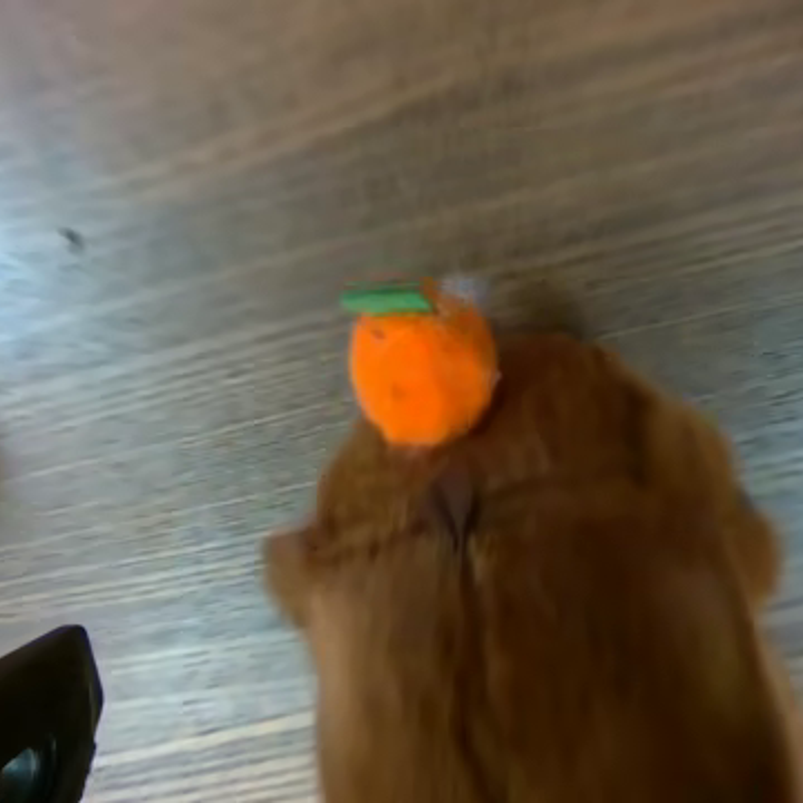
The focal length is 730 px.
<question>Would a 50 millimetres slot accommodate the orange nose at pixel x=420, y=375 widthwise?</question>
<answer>Yes</answer>
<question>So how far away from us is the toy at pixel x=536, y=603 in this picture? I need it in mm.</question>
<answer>87 millimetres</answer>
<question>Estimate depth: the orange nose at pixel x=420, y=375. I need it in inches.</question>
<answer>3.8 inches</answer>
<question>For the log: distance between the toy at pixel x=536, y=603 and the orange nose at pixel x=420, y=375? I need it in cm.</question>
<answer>3.2 centimetres</answer>
